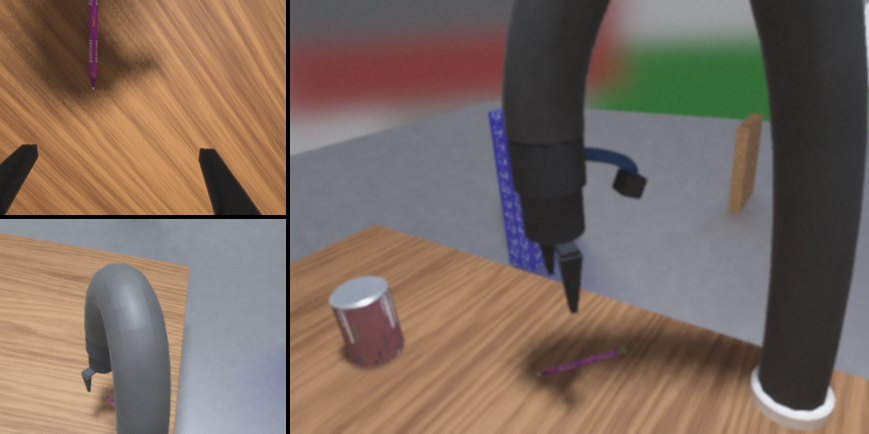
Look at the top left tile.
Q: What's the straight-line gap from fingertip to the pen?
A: 15.4 centimeters
